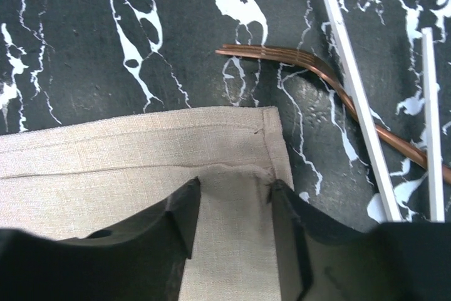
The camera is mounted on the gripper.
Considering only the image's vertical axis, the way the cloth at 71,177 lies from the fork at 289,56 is down.
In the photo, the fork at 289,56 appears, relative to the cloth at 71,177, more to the right.
